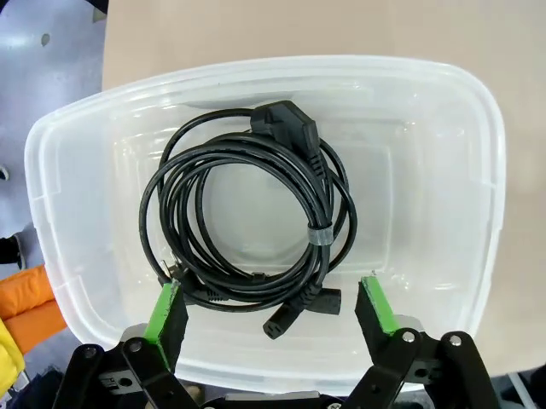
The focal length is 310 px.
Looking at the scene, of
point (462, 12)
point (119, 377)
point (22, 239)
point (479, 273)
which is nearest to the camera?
point (119, 377)

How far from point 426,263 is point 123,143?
0.318 m

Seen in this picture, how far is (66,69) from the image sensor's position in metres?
1.234

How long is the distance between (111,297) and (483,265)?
0.320 meters

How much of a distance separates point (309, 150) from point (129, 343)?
0.161m

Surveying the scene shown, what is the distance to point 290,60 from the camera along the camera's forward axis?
0.141 m

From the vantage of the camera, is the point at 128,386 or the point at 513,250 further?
the point at 513,250

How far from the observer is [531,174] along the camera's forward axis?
227mm

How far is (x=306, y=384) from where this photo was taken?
0.652 feet

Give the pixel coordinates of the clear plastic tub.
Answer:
(444,129)

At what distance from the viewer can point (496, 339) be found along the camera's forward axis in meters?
0.279

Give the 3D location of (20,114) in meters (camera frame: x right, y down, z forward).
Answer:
(-1.528, -0.582, 1.368)

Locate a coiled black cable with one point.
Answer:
(247,218)

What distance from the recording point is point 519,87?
20.9 centimetres

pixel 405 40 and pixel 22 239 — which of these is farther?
pixel 22 239

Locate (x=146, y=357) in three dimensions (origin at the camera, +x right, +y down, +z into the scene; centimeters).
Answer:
(-4.1, 4.8, 8.6)

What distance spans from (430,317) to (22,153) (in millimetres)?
2106

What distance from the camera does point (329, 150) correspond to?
0.773ft

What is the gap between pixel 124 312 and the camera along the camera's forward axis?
0.279 m
